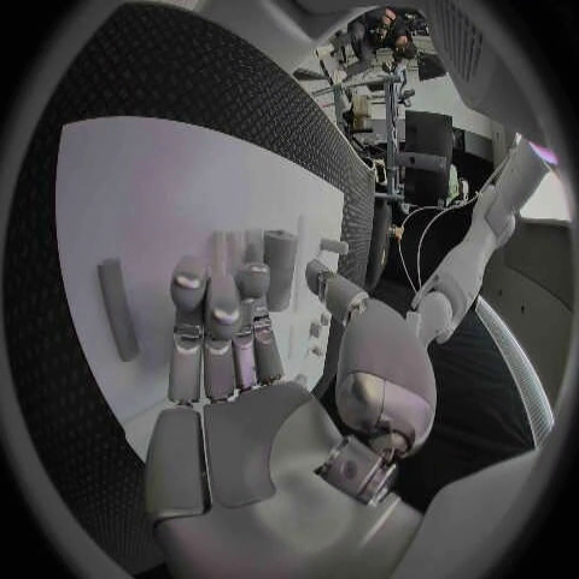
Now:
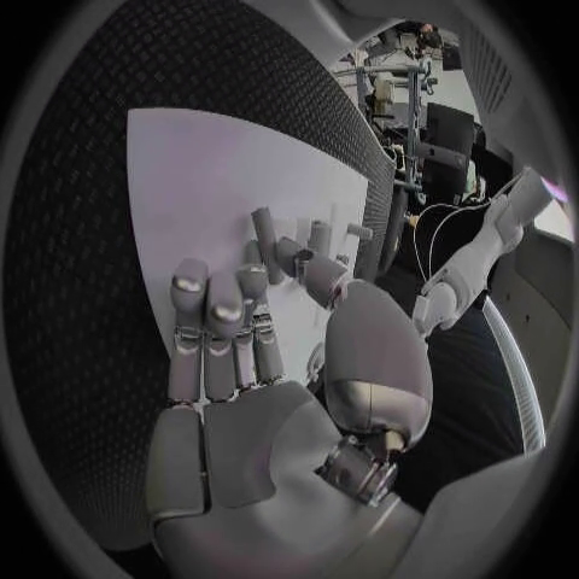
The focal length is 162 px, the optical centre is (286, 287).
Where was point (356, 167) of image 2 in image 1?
[331, 178]
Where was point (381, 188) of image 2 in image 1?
[362, 200]
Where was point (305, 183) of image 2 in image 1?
[262, 196]
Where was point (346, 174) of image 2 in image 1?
[318, 184]
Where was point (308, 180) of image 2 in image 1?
[265, 192]
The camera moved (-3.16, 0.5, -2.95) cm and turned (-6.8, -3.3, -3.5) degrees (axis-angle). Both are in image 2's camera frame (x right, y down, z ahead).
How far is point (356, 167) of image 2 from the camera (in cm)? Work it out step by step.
In image 1: (331, 178)
Lens distortion: too large to triangulate
Estimated depth ≈ 25.1 cm
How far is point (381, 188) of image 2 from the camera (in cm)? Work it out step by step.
In image 1: (362, 200)
Lens distortion: too large to triangulate
Estimated depth ≈ 40.9 cm
